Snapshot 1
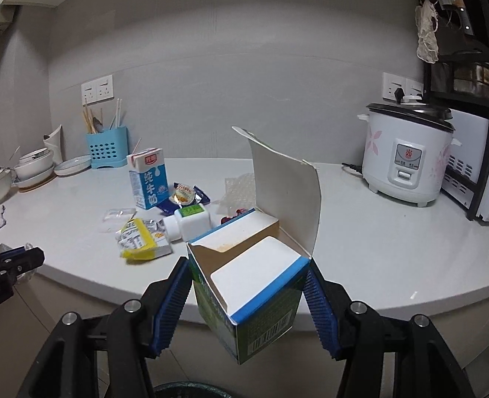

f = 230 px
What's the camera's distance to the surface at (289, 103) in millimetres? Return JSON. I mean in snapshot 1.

{"value_mm": 627}

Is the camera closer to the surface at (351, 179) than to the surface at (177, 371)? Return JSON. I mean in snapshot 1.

{"value": false}

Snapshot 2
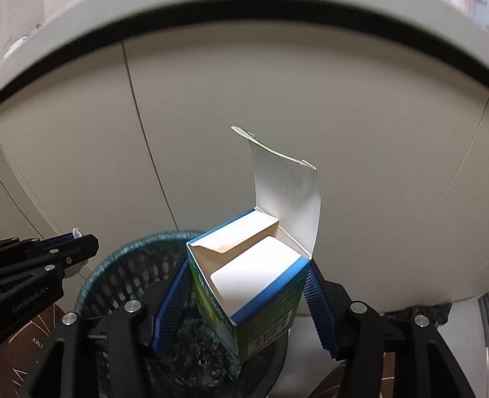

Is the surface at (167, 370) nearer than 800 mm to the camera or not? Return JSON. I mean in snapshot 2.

{"value": true}

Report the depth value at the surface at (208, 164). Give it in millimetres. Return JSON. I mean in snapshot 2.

{"value_mm": 253}

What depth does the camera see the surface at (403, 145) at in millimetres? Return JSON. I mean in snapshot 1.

{"value_mm": 383}

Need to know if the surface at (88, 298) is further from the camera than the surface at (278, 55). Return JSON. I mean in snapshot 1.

{"value": false}

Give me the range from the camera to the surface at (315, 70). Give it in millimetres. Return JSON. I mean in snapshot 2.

{"value_mm": 161}

